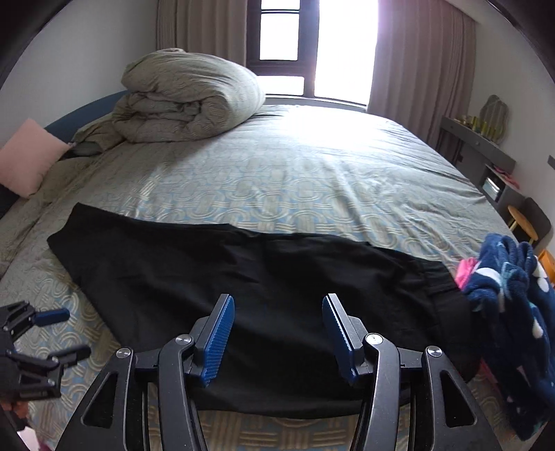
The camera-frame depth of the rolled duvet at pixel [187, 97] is 581 mm.
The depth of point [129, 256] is 289 mm.
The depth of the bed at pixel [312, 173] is 473 mm.
